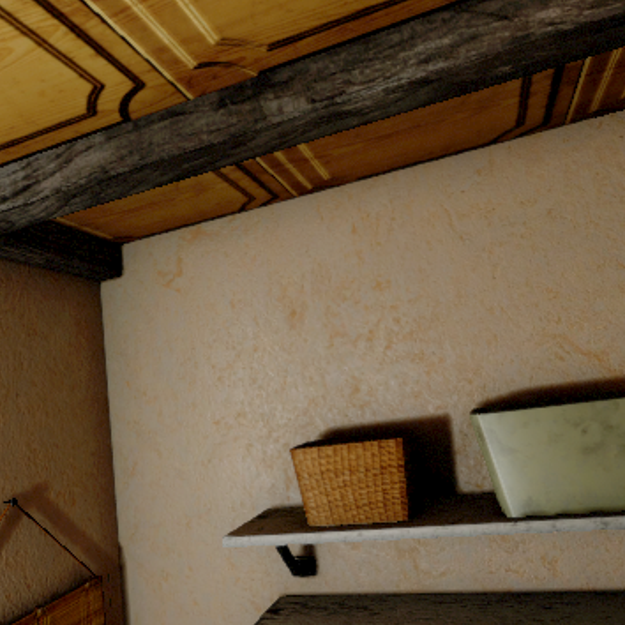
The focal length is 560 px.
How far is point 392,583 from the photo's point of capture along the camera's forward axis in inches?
69.1

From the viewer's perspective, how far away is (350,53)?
3.61 ft

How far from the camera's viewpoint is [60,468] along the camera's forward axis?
1777 millimetres

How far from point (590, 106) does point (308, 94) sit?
939 mm

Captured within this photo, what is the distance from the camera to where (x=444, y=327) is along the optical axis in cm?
178

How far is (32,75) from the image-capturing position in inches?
39.2

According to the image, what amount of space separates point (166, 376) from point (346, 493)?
2.67ft

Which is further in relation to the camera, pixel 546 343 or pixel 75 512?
pixel 75 512

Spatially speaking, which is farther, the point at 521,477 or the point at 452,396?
the point at 452,396

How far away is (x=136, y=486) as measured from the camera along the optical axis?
6.58 feet

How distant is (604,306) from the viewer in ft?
5.48

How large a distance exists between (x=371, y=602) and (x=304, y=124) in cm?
133

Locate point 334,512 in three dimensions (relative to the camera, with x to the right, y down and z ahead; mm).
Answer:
(47, 507, 1532)

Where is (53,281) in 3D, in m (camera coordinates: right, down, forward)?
(-0.90, -0.11, 1.87)

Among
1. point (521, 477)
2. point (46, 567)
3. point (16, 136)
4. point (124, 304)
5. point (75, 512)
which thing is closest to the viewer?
point (16, 136)

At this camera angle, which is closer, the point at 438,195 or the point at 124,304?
the point at 438,195

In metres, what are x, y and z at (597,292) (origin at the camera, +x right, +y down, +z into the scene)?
(0.78, -0.07, 1.68)

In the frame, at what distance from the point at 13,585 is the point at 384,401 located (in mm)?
1169

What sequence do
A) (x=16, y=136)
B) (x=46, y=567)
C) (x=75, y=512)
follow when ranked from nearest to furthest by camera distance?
(x=16, y=136) < (x=46, y=567) < (x=75, y=512)

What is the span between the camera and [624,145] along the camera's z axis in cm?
169

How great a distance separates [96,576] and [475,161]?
5.82 ft

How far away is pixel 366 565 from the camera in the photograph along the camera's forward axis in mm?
1779

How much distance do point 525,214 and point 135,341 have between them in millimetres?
1388
